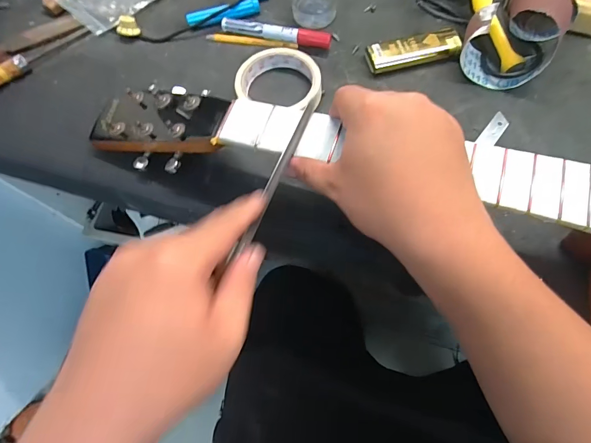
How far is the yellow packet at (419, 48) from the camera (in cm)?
41.4
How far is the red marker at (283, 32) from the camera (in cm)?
41.9
